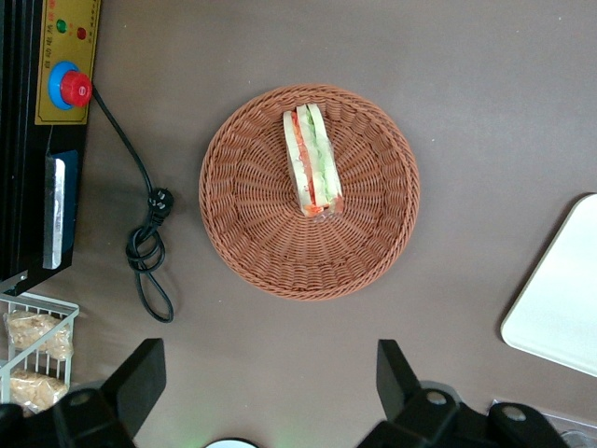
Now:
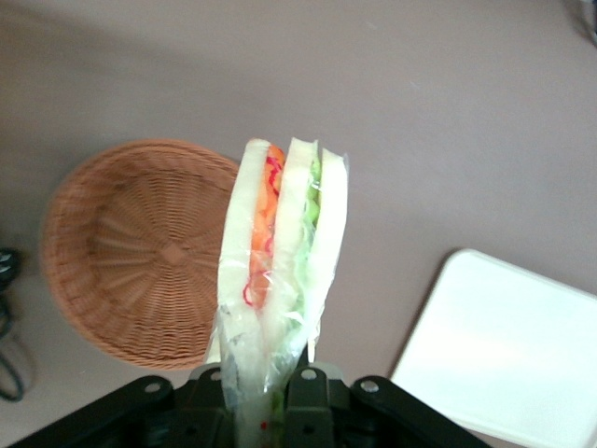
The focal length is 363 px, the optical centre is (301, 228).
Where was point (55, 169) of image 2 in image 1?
[203, 116]
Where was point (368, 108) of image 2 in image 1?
[507, 47]
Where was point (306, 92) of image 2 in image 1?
[443, 33]
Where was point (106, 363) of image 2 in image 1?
[241, 294]
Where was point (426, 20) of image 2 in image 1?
out of view
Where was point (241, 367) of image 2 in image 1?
moved
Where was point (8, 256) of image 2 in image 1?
[164, 195]
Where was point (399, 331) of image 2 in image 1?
[517, 275]
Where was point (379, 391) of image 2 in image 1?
on the gripper
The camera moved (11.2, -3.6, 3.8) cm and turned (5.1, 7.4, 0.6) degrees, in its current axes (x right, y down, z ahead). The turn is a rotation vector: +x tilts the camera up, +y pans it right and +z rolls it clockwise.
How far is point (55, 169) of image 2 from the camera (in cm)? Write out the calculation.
In image 1: (203, 116)
Lens distortion: small
With the camera's turn undone = (203, 116) rotated by (-5.1, -7.4, -0.6) degrees = (153, 148)
Shift in x = 153 − 55 = 98 px
Pixels from centre = 153 − 301 = -148 px
Depth = (focal length × move right − pixels from centre × move ahead) ÷ shift = (363 × 11.2 − (-148) × 3.8) ÷ 98 = (4065.6 − (-562.4)) ÷ 98 = 4628 ÷ 98 = 47.2 cm
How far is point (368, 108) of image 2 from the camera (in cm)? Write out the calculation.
In image 1: (507, 47)
Lens distortion: small
With the camera's turn undone = (507, 47) rotated by (-5.1, -7.4, -0.6) degrees = (441, 93)
Shift in x = 441 − 368 = 73 px
Pixels from centre = 441 − 301 = 140 px
Depth = (focal length × move right − pixels from centre × move ahead) ÷ shift = (363 × 11.2 − 140 × 3.8) ÷ 73 = (4065.6 − 532) ÷ 73 = 3533.6 ÷ 73 = 48.4 cm
